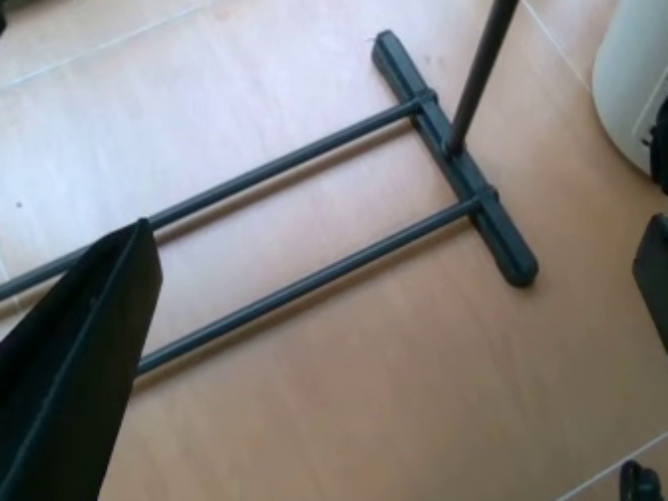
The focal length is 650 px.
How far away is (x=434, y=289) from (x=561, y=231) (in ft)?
0.63

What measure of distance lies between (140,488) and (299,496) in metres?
0.18

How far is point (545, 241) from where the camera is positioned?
855 mm

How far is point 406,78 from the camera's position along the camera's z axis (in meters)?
0.90

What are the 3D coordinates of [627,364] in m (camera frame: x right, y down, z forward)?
(0.366, 0.143, 0.800)

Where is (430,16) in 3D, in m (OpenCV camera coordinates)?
(0.141, -0.346, 0.968)

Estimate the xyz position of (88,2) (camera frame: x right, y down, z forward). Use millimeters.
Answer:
(-359, -361, 967)

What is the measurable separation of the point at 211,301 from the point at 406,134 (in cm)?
34.7

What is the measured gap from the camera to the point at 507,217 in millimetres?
831

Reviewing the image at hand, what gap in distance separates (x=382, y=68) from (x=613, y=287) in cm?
43.2

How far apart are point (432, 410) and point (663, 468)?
28.2 cm

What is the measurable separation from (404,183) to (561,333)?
11.04 inches

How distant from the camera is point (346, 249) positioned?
2.774 ft

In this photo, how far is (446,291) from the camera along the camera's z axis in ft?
2.72

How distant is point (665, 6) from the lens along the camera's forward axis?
0.66 metres

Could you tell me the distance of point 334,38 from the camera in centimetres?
95.2

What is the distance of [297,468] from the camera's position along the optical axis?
756 mm

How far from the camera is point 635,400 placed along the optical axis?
0.79 m
